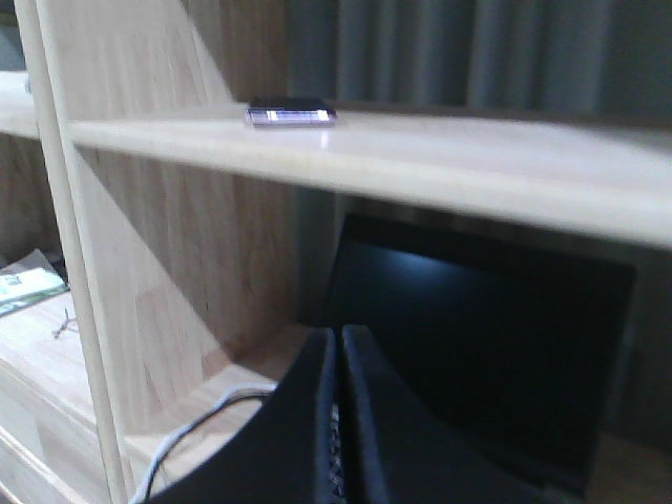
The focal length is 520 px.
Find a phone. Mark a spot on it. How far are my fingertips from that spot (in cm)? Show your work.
Where the fingertips would meet: pixel (337, 365), depth ≈ 12.0 cm
Phone: pixel (284, 110), depth ≈ 41.4 cm
Forward = object depth − fingertip depth = 41.4 − 12.0 = 29.4 cm
Right of the fingertips ≈ -4.3 cm
Down from the fingertips ≈ -13.0 cm
Straight-line distance = √(forward² + right² + down²) = √(29.4² + (-4.3)² + (-13.0)²) = 32.4 cm
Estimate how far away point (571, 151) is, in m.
0.314
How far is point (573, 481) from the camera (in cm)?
46.7
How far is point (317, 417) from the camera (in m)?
0.079
